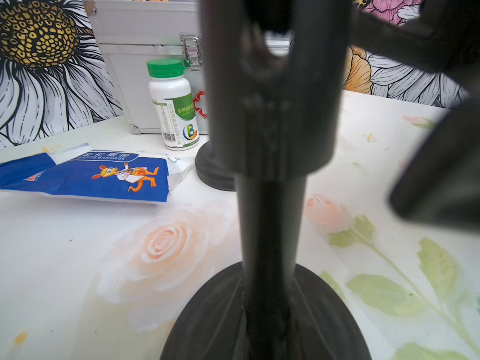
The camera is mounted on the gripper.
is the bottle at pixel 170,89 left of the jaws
yes
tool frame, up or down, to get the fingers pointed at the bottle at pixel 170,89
To aim directly at the bottle at pixel 170,89, the end effector must shift, in its own frame, up.
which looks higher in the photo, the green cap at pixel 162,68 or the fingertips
The green cap at pixel 162,68 is higher in the photo.
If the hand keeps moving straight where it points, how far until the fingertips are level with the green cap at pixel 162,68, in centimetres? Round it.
Along the tool axis, the green cap at pixel 162,68 sits beyond the tool tip by 22 centimetres.
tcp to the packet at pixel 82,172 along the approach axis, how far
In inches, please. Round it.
Measured along the approach axis, the fingertips are short of the packet at pixel 82,172 by 4 inches.
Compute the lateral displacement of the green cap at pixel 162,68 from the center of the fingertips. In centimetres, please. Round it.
I need to move sideways to line up with the green cap at pixel 162,68, and the move is 13 centimetres to the left.
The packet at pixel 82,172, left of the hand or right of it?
Measured against the claw, the packet at pixel 82,172 lies left.
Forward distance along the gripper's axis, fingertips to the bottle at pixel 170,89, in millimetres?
Counting only the direction the gripper points, the bottle at pixel 170,89 is ahead of the jaw tips by 211 millimetres.
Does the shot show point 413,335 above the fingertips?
No.
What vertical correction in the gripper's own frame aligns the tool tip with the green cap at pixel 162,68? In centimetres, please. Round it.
For the arm to point straight at the green cap at pixel 162,68, its up/down shift in the tool frame is 8 centimetres up.
